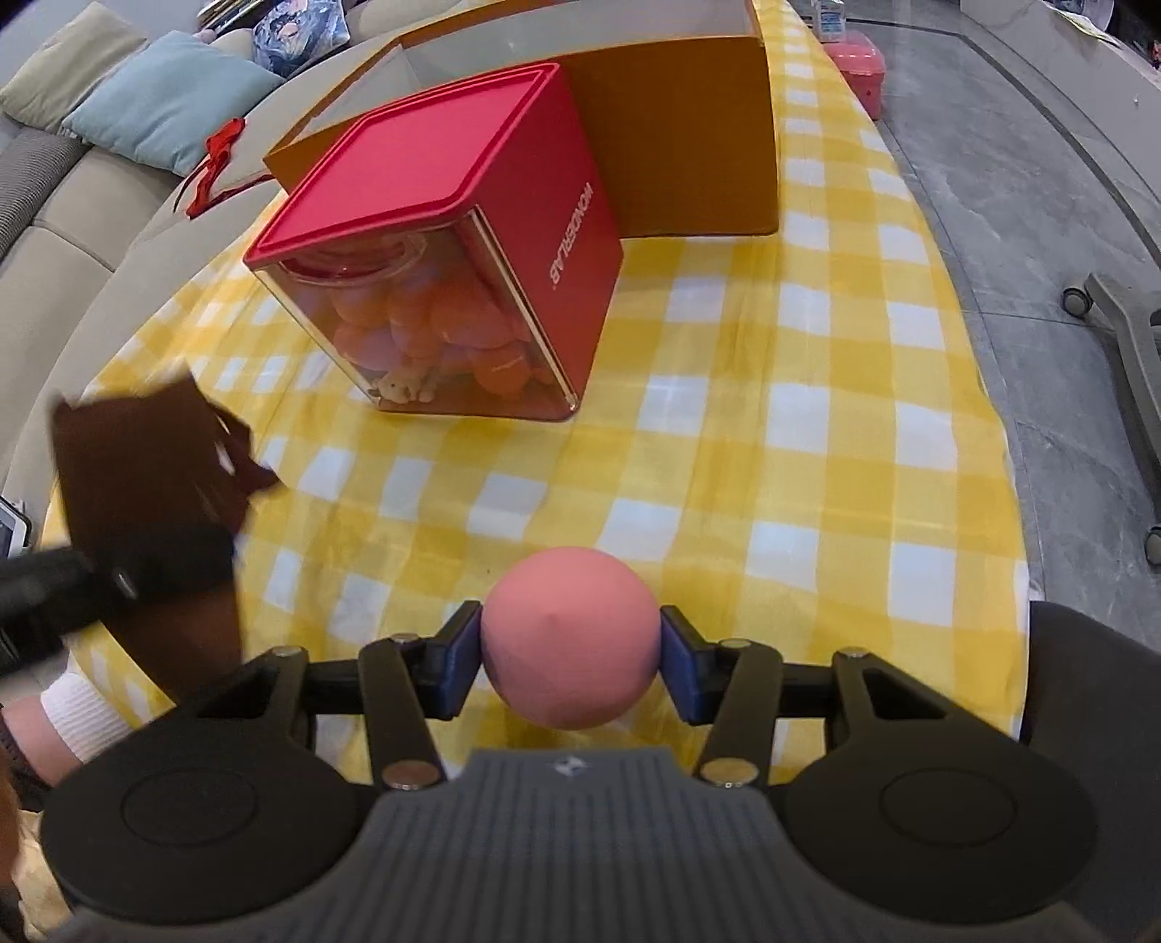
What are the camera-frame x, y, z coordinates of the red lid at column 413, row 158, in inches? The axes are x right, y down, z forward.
[-2.3, -4.8, 6.6]
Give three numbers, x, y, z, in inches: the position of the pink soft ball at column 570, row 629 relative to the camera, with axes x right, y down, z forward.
[0.0, 1.3, 4.8]
